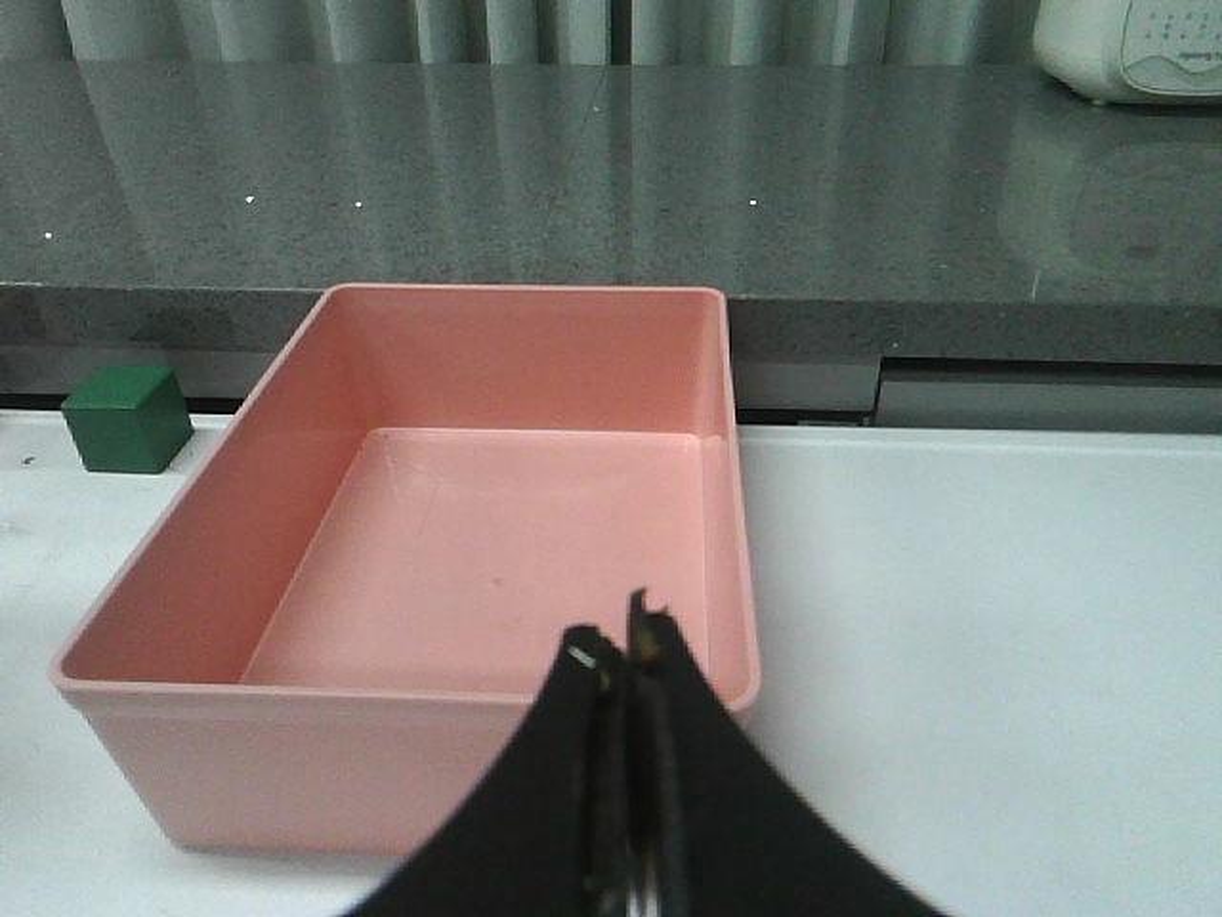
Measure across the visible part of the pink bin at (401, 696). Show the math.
Physical size ~ 23.8 cm
Opposite edges: (121, 570), (749, 570)
Size in pixels = 749 - 121 = 628 px
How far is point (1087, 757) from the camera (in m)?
0.40
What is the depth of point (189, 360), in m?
0.62
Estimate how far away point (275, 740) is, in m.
0.32
